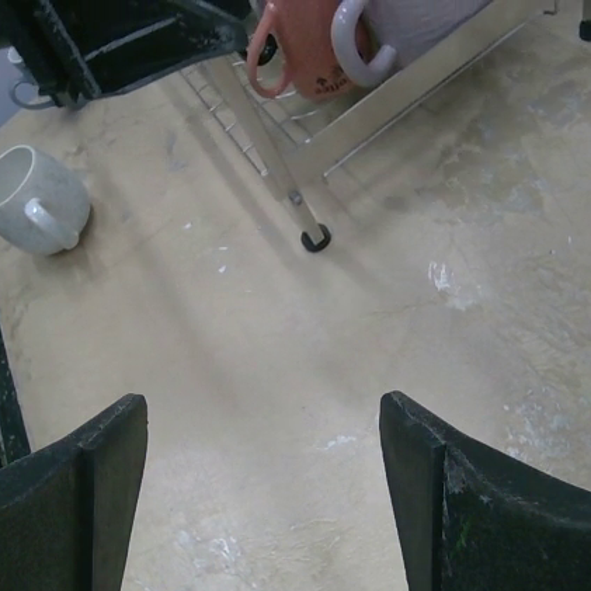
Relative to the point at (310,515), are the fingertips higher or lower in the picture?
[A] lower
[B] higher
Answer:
[B]
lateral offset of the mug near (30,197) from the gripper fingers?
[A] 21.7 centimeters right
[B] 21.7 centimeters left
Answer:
[B]
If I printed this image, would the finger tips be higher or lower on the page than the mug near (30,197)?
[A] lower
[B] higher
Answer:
[A]
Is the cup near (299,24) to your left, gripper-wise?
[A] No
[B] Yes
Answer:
[A]
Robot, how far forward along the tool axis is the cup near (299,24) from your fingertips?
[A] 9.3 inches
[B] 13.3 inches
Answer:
[B]
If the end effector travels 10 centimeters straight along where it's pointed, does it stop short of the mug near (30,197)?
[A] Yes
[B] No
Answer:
[A]
